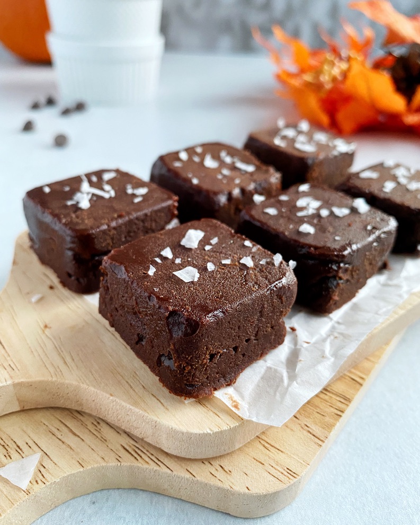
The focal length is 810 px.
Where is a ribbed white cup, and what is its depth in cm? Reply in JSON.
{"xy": [106, 70], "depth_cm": 59.5}
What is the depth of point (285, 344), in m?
0.366
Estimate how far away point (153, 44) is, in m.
0.587
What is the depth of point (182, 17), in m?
0.780
